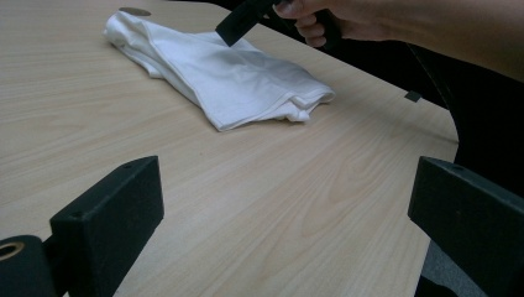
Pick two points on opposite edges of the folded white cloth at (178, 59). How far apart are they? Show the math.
Physical size: about 25.2 cm
Edge pixels: (105, 24), (307, 121)
Apparent size = sqrt((307 - 105)^2 + (121 - 24)^2) = 224 px
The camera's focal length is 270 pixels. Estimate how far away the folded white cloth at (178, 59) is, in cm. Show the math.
Depth = focal length * physical size / apparent size = 270 * 25.2 / 224 = 30.4 cm
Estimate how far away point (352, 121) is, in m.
0.31
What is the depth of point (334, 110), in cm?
32.6
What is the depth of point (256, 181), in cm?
19.8
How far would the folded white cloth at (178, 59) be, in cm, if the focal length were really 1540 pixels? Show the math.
Depth = focal length * physical size / apparent size = 1540 * 25.2 / 224 = 173.2 cm
